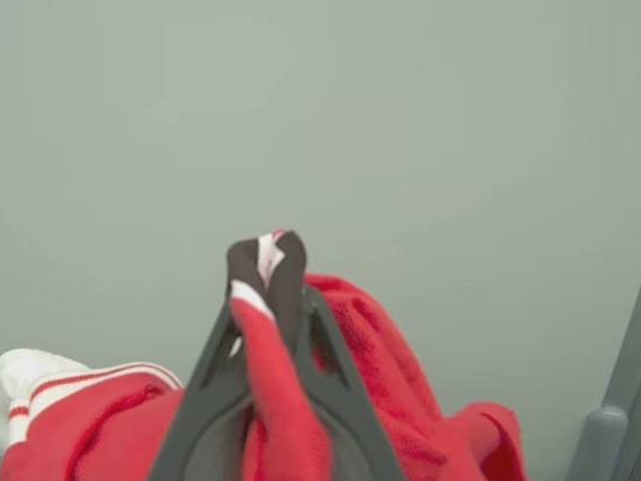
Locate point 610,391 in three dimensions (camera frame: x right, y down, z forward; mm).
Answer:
(286, 151, 587)

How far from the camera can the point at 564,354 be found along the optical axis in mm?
570

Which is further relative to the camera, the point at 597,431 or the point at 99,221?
the point at 597,431

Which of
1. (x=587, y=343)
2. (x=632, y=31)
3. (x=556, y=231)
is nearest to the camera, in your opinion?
(x=632, y=31)

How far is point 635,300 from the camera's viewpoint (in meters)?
0.54

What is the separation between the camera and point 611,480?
2.084ft

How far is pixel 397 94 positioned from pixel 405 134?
0.03 metres

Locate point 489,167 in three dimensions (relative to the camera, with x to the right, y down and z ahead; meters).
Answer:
(0.139, -0.061, 0.495)

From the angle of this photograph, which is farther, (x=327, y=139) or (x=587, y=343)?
(x=587, y=343)

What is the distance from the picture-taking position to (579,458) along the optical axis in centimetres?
62.2

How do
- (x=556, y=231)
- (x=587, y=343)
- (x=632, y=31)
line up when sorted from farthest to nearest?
(x=587, y=343)
(x=556, y=231)
(x=632, y=31)

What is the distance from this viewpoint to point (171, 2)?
1.476 ft

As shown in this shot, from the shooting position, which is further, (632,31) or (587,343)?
(587,343)

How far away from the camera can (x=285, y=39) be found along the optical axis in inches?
18.06

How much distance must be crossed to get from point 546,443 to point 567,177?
29.8 centimetres

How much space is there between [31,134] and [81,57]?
3.61 inches

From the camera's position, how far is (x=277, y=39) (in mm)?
459

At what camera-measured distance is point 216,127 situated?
1.611ft

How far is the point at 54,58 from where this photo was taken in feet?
1.55

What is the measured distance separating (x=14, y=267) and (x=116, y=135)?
0.20m

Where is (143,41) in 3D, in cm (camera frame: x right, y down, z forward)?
(-14.7, -16.6, 46.3)

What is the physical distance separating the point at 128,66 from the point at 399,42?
22.3cm

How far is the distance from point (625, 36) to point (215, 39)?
0.31 meters
